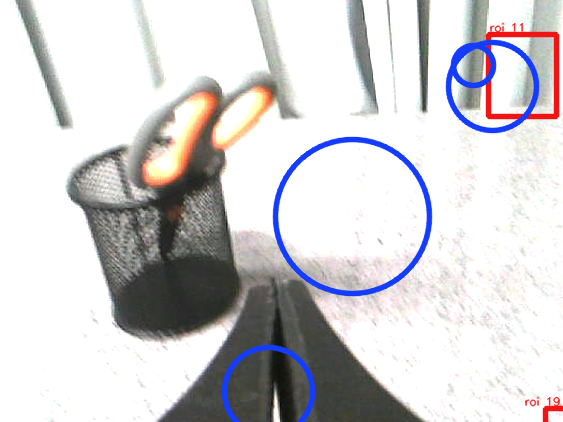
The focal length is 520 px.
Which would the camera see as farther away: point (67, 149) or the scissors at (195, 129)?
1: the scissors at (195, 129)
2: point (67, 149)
2
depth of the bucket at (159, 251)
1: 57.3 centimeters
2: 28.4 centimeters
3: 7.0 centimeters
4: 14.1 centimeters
2
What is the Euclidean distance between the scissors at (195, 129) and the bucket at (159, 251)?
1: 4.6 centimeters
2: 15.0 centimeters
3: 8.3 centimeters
3
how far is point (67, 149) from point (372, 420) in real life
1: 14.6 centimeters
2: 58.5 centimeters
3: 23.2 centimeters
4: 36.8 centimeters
2
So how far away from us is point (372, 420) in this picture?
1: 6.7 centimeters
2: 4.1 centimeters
1
